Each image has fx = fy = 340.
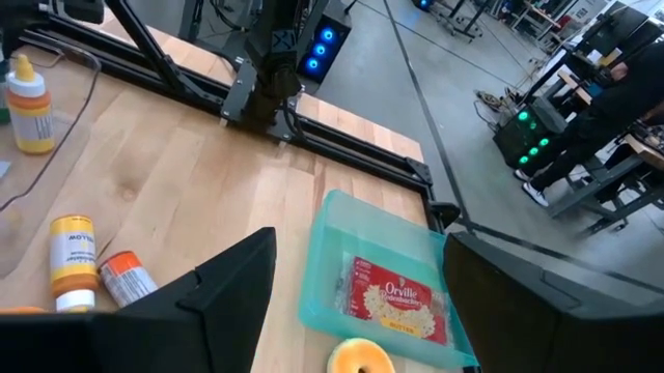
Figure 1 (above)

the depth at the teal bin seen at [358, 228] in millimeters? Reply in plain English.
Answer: About 535 millimetres from the camera.
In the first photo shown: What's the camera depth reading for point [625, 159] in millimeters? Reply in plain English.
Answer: Around 2648 millimetres.
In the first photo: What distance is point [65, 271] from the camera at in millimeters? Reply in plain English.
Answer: The camera is 304 millimetres from point [65, 271].
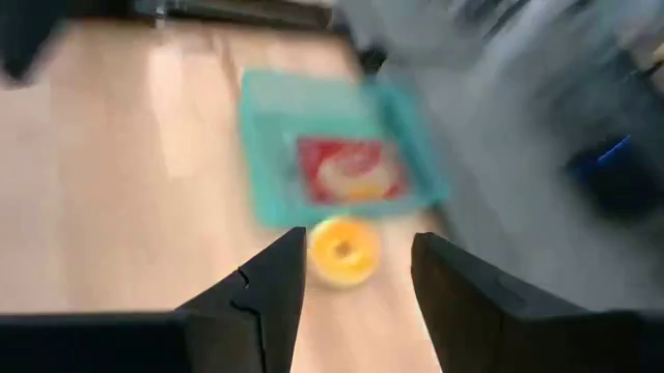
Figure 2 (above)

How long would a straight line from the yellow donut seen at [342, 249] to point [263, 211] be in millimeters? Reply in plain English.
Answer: 101 millimetres
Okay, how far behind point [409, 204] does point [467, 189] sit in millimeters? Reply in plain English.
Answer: 1598 millimetres behind.
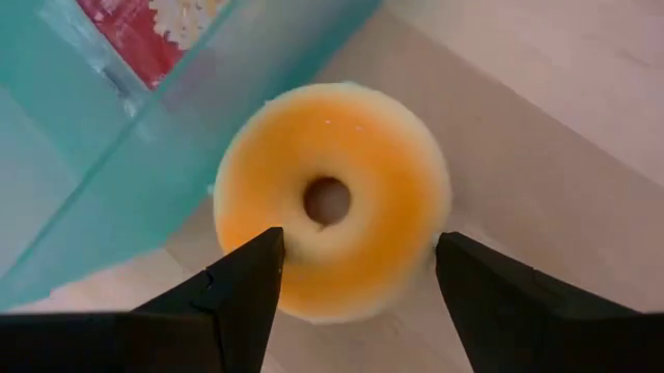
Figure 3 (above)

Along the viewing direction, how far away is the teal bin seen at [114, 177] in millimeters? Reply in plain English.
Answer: 93 millimetres from the camera.
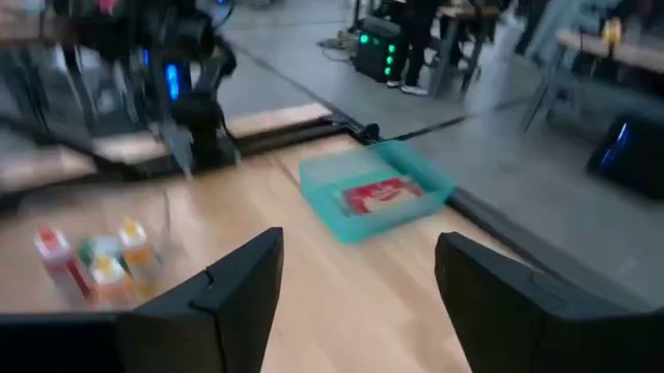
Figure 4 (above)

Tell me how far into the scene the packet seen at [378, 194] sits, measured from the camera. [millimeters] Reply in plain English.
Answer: About 675 millimetres from the camera.
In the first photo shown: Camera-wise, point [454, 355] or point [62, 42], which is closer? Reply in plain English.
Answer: Point [454, 355] is the nearer one.
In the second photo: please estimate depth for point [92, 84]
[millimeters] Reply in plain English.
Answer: Looks like 372 millimetres.
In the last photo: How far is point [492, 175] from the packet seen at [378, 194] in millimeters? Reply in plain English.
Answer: That's roughly 2098 millimetres.
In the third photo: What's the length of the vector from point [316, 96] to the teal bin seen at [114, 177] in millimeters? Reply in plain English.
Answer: Looks like 66 millimetres.
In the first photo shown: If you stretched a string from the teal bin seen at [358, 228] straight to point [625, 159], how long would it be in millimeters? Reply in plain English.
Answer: ~3131 millimetres
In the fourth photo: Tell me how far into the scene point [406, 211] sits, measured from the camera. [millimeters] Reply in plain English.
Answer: I'd say 606 millimetres.
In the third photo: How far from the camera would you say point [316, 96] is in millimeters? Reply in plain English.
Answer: About 114 millimetres.
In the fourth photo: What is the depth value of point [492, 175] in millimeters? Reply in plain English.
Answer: The camera is 2462 millimetres from point [492, 175].
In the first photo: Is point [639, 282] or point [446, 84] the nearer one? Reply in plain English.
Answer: It's point [639, 282].
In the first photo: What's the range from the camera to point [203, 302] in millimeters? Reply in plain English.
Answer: About 61 millimetres from the camera.
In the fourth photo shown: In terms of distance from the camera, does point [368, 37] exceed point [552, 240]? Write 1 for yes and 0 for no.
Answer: 1
